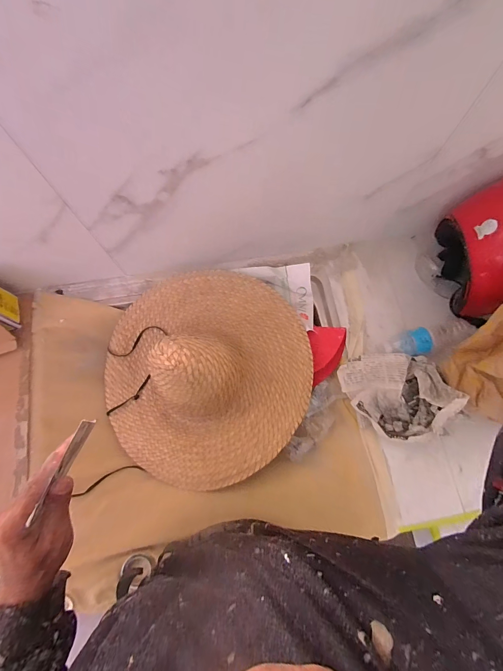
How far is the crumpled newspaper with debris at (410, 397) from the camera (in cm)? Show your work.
Opposite edges: (361, 357), (440, 434)
Actual size: about 21.3 cm
Apparent size = sqrt((440 - 361)^2 + (434 - 357)^2) = 110 px
Focal length: about 300 px
Depth = focal length * actual size / apparent size = 300 * 21.3 / 110 = 58.1 cm
